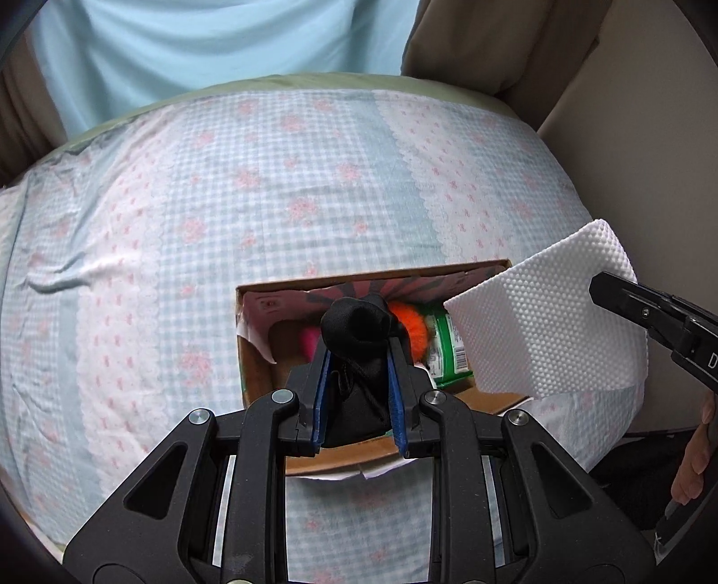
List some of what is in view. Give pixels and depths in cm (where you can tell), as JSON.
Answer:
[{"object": "black cloth", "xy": [355, 328], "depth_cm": 10.0}, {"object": "bed", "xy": [269, 180], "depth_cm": 40.7}, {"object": "orange pom-pom", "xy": [411, 326]}]

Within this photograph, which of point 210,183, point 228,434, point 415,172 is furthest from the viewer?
point 415,172

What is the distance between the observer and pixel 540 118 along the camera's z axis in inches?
29.47

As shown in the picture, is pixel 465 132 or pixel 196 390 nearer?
pixel 196 390

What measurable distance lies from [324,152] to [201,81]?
2.109 feet

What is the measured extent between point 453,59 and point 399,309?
766mm

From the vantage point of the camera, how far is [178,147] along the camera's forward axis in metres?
0.406

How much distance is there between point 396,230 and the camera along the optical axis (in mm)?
413

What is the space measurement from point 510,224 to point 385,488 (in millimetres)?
485

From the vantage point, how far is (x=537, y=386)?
0.442 feet

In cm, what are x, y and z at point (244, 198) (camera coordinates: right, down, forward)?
(-17.8, -11.6, 38.7)

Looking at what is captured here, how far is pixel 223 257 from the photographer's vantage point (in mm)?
346

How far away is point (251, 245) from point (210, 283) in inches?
3.08

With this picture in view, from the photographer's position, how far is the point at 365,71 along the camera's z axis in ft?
2.560

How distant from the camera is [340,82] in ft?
1.817

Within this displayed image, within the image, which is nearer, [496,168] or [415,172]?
[415,172]

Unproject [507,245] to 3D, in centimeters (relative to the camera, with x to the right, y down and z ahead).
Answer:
(26.5, -5.3, 44.8)

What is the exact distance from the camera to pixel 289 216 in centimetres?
38.9
